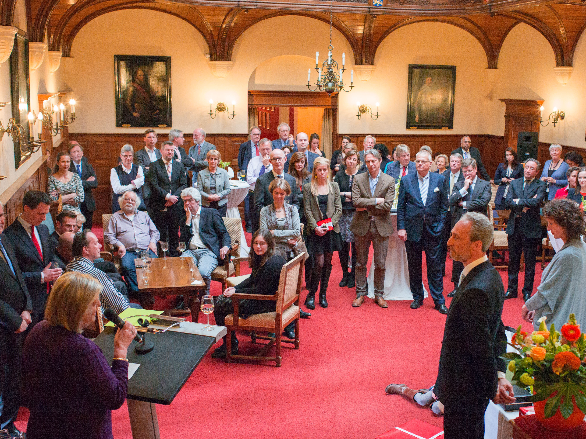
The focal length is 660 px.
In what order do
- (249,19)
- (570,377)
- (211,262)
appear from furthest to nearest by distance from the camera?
(249,19)
(211,262)
(570,377)

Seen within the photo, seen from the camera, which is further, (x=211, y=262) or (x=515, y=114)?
(x=515, y=114)

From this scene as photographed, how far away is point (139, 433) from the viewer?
11.1ft

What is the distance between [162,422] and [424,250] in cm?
430

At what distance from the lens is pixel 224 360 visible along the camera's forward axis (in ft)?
20.7

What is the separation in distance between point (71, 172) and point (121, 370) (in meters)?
6.94

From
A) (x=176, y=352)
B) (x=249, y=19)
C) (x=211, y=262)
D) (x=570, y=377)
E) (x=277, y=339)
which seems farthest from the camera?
(x=249, y=19)

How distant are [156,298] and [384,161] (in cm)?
481

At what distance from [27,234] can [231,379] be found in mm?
2087

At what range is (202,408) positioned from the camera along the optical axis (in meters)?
5.30

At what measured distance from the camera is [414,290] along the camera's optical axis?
7.92 meters

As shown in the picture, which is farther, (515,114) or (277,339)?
(515,114)

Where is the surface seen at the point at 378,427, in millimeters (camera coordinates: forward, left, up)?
(4935, -650, -1574)

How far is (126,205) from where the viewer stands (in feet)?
23.1

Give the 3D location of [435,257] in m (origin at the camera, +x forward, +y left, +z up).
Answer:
(7.76, -1.68, -0.45)

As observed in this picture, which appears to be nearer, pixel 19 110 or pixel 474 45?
pixel 19 110

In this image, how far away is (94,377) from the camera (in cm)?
278

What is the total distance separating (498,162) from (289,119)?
652 cm

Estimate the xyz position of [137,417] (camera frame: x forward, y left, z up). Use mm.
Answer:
(3361, 782, -999)

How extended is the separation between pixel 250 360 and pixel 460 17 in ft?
33.7

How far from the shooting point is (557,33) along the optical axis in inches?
492

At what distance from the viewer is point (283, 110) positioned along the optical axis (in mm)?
19772

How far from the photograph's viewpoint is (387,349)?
653 cm
